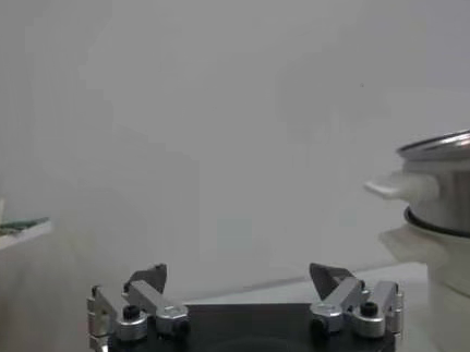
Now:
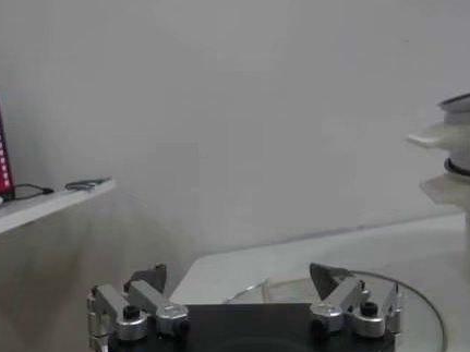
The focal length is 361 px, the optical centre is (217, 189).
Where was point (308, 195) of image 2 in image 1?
[264, 240]
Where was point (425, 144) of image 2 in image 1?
[383, 194]
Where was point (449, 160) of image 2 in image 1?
[410, 212]
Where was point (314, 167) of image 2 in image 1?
[270, 210]
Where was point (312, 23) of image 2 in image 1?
[267, 63]
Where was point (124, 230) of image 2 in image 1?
[63, 277]
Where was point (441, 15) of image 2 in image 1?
[392, 62]
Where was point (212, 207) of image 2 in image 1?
[161, 252]
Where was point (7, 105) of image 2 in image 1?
out of view
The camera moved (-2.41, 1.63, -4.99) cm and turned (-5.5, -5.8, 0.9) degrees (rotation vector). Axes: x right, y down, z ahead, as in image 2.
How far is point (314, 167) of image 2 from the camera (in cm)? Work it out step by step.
Match in image 1: (270, 210)
Lens distortion: small
Without the rotation = (270, 210) rotated by (5.5, 5.8, -0.9) degrees = (308, 174)
Parallax in y = 174 − 167 = 7 px, too small to triangulate
Estimated depth ≈ 70.2 cm
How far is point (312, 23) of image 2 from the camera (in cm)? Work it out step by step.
Match in image 1: (267, 63)
Lens distortion: small
Without the rotation = (267, 63) rotated by (5.5, 5.8, -0.9) degrees = (305, 19)
Parallax in x = 305 − 312 = -7 px, too small to triangulate
Estimated depth ≈ 65.0 cm
